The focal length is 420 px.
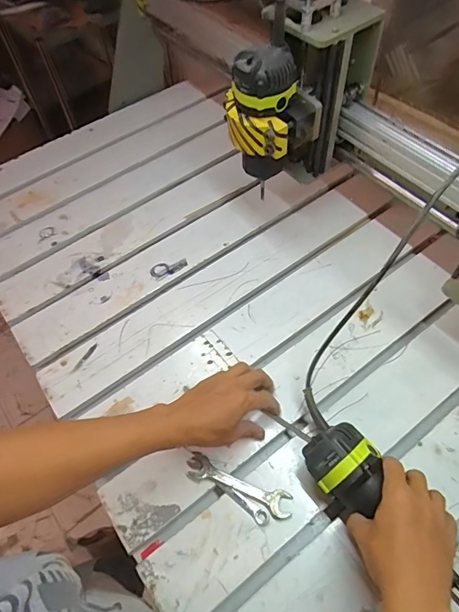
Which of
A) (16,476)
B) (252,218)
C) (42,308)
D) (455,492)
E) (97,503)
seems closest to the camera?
(16,476)

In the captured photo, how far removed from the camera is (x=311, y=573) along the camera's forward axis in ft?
1.589

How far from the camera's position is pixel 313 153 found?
0.632 meters

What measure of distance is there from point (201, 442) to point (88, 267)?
1.322ft

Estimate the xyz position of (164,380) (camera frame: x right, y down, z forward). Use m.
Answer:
(-0.095, 0.109, 0.624)

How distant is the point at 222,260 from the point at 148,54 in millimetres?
551

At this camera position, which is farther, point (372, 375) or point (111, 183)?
point (111, 183)

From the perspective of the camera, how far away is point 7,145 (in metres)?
1.764

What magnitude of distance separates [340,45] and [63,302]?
0.556m

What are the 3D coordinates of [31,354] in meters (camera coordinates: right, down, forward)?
(-0.307, 0.074, 0.656)

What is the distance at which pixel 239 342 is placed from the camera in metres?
0.649

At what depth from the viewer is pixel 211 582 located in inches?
19.02

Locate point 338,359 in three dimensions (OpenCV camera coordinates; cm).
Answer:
(16.1, 7.8, 62.4)

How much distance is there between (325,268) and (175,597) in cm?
50.8

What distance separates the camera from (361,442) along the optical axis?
1.602ft

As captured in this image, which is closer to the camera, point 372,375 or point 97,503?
point 372,375

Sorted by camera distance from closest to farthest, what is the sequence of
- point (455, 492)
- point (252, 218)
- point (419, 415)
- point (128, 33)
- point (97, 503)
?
1. point (455, 492)
2. point (419, 415)
3. point (252, 218)
4. point (128, 33)
5. point (97, 503)

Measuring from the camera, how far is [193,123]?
3.107 feet

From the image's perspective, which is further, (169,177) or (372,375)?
(169,177)

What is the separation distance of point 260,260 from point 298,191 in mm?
173

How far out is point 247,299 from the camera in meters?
0.692

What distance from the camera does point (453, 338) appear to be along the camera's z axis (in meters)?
0.634

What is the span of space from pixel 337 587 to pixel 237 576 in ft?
0.371
